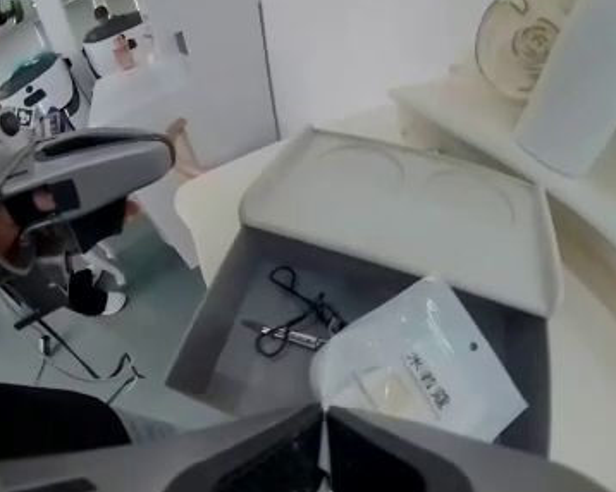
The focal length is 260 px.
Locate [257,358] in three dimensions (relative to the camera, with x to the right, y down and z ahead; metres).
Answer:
(-0.041, 0.088, 0.192)

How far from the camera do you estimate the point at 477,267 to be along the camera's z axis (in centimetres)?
15.5

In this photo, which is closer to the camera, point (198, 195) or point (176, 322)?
point (198, 195)

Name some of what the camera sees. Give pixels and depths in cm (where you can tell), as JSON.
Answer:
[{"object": "shallow grey-lined box", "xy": [215, 336], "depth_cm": 18.7}, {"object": "black eyelash curler", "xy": [291, 319], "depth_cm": 20.9}, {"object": "printed label", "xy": [422, 379]}]

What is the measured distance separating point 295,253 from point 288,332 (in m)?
0.066

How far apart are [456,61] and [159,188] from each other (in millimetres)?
947

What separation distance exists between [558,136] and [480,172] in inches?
3.54

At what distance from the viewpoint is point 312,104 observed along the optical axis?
71.9 cm

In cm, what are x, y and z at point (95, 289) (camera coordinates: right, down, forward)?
(-105.1, 18.3, 109.4)

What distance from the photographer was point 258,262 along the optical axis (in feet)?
0.767

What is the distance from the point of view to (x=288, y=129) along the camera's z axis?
3.067ft

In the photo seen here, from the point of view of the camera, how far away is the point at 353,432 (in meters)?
0.073

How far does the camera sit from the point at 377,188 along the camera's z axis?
8.33 inches

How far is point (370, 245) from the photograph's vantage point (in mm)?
177

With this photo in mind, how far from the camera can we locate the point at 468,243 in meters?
0.168

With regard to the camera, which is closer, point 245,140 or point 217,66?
point 217,66

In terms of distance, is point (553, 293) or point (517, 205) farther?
point (517, 205)

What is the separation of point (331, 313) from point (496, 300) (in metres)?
0.124
